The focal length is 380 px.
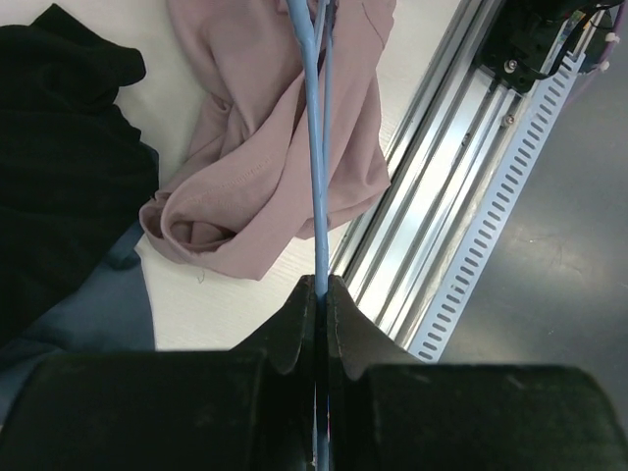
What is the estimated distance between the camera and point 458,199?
1.312 feet

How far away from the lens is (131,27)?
1.031 feet

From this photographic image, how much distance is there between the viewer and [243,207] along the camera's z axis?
11.47 inches

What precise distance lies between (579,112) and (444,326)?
28.4 centimetres

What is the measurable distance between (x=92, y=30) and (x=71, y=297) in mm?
214

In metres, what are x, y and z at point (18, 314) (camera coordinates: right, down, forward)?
(-0.205, 0.053, 0.258)

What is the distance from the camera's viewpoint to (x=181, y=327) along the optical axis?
1.128 ft

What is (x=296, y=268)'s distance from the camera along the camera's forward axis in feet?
1.20

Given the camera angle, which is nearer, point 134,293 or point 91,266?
point 91,266

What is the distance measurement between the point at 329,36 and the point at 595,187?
1.177ft

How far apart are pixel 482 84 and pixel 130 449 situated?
1.465 ft

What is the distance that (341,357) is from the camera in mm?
74

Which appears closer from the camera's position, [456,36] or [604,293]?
[456,36]

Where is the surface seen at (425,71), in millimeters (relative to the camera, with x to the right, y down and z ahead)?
(106, -165, 381)

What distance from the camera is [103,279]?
300mm

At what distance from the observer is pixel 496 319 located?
422mm

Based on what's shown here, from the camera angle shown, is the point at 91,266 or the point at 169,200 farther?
the point at 91,266

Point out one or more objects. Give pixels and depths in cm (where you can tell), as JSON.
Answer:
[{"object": "pink fabric", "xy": [257, 167], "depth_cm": 28.4}, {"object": "wire", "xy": [313, 147]}]
